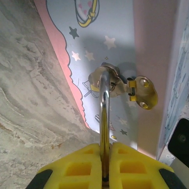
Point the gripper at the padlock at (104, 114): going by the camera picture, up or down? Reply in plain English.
The gripper should go up.
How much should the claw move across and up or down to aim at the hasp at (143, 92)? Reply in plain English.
Go 19 mm to the right and 40 mm up.
